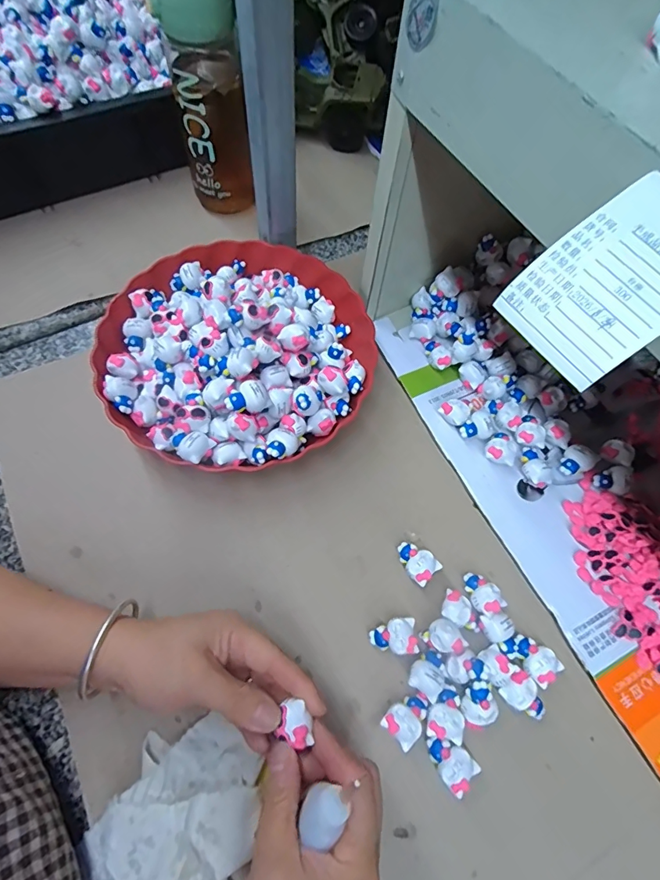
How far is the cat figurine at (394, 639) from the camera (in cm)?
34.0
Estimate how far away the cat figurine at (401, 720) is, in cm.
32.1
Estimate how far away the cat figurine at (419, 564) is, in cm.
36.7
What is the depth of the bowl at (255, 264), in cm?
40.2
